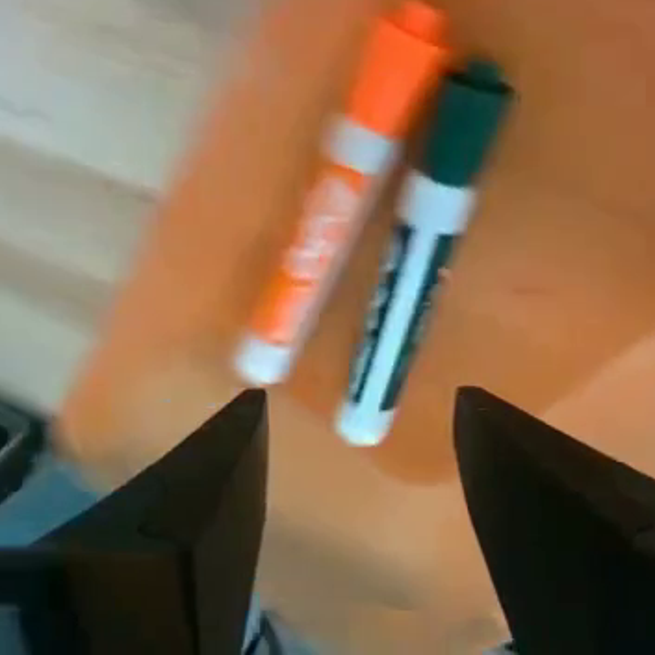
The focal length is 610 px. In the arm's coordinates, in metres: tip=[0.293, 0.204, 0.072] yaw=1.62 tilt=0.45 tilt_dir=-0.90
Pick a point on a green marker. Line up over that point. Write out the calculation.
Green marker: at (416, 249)
Where the gripper would land: (444, 260)
Offset right in the picture ≈ -0.007 m
Offset up in the picture ≈ 0.003 m
Picture right, in the arm's axes = (cos(yaw), sin(yaw)) = (cos(1.62), sin(1.62)) = (-0.049, 0.999)
Picture up, in the arm's axes = (-sin(yaw), cos(yaw)) = (-0.999, -0.049)
Move = offset right * picture right + offset up * picture up = -0.007 * (-0.049, 0.999) + 0.003 * (-0.999, -0.049) = (-0.003, -0.007) m
New position = tip + move = (0.293, 0.204) + (-0.003, -0.007) = (0.290, 0.197) m
Length of the move = sqrt((-0.003)^2 + (-0.007)^2) = 0.008 m
Already lined up (within 0.02 m)? 0.008 < 0.02, so yes
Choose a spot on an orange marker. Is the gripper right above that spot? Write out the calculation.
Orange marker: at (329, 210)
Where the gripper would land: (444, 260)
Offset right in the picture ≈ -0.031 m
Offset up in the picture ≈ 0.010 m
Picture right, in the arm's axes = (cos(yaw), sin(yaw)) = (cos(1.62), sin(1.62)) = (-0.049, 0.999)
Picture up, in the arm's axes = (-sin(yaw), cos(yaw)) = (-0.999, -0.049)
Move = offset right * picture right + offset up * picture up = -0.031 * (-0.049, 0.999) + 0.010 * (-0.999, -0.049) = (-0.008, -0.031) m
New position = tip + move = (0.293, 0.204) + (-0.008, -0.031) = (0.285, 0.173) m
Length of the move = sqrt((-0.008)^2 + (-0.031)^2) = 0.032 m
Lined up (within 0.02 m)? 0.032 >= 0.02, so no
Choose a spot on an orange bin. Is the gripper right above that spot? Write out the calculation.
Orange bin: at (616, 210)
Where the gripper would land: (444, 260)
Offset right in the picture ≈ 0.039 m
Offset up in the picture ≈ 0.013 m
Picture right, in the arm's axes = (cos(yaw), sin(yaw)) = (cos(1.62), sin(1.62)) = (-0.049, 0.999)
Picture up, in the arm's axes = (-sin(yaw), cos(yaw)) = (-0.999, -0.049)
Move = offset right * picture right + offset up * picture up = 0.039 * (-0.049, 0.999) + 0.013 * (-0.999, -0.049) = (-0.015, 0.038) m
New position = tip + move = (0.293, 0.204) + (-0.015, 0.038) = (0.278, 0.242) m
Length of the move = sqrt((-0.015)^2 + 0.038^2) = 0.041 m
Lined up (within 0.02 m)? 0.041 >= 0.02, so no
